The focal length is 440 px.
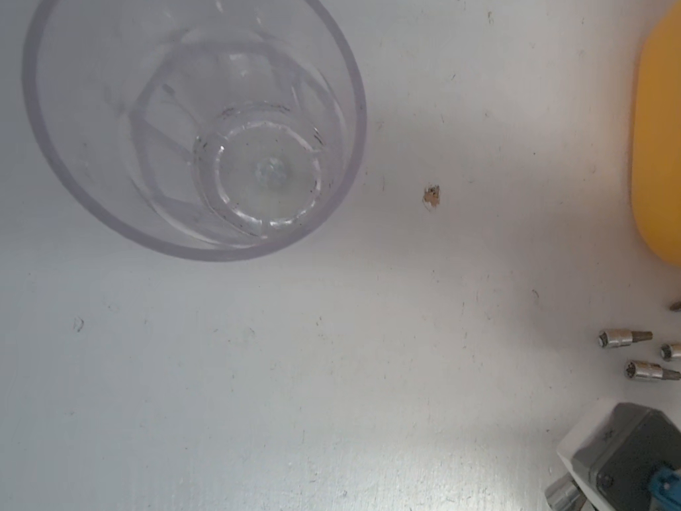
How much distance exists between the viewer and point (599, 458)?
0.136 metres

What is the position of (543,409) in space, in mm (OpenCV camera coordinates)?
(116, 83, 230)

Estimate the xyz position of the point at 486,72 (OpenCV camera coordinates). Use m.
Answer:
(0.079, -0.092, 0.232)

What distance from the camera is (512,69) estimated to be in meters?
0.232

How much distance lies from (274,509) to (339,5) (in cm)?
23.1

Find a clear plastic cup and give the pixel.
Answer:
[192,94]

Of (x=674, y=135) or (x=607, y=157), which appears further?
(x=607, y=157)

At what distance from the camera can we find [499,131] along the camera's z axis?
231mm

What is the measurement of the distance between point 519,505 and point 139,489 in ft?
0.620

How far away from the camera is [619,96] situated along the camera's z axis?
0.234 m

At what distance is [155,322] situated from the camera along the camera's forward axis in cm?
22.6

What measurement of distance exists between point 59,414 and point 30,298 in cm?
4.7

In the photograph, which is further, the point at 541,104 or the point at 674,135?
the point at 541,104

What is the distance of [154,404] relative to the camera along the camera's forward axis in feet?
0.737

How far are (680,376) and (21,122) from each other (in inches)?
13.76

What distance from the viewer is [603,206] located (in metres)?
0.233

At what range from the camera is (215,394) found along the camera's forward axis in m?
0.225
